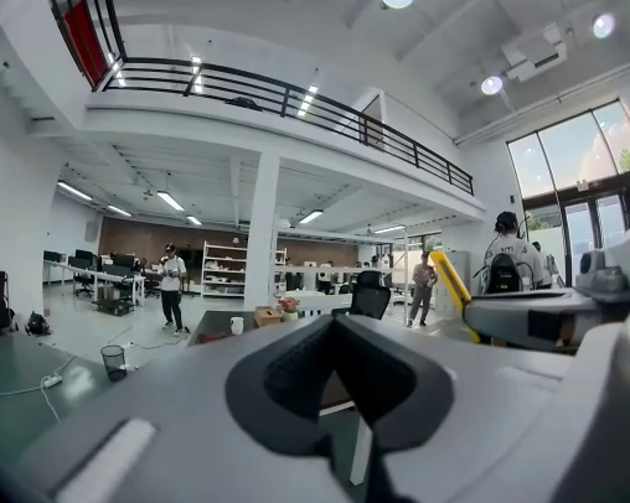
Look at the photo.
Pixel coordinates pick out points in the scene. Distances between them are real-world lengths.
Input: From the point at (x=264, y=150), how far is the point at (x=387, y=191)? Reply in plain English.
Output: The direct distance between the point at (x=264, y=150) and the point at (x=387, y=191) works out to 1.78 meters.
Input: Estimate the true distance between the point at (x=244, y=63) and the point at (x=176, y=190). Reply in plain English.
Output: The direct distance between the point at (x=244, y=63) and the point at (x=176, y=190) works out to 3.48 meters.
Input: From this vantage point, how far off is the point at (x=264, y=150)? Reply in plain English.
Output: The point at (x=264, y=150) has a depth from the camera of 1.74 meters.
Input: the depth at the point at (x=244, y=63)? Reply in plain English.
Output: Measured from the camera, the point at (x=244, y=63) is 3.15 meters away.
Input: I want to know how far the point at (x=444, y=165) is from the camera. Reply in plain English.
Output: From the lens, the point at (x=444, y=165) is about 3.47 meters away.
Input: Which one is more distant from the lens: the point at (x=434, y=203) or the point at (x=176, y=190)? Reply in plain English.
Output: Checking the point at (x=434, y=203) against the point at (x=176, y=190), the farther from the camera turns out to be the point at (x=176, y=190).
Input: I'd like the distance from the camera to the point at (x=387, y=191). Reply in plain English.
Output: The point at (x=387, y=191) is at a depth of 2.51 meters.
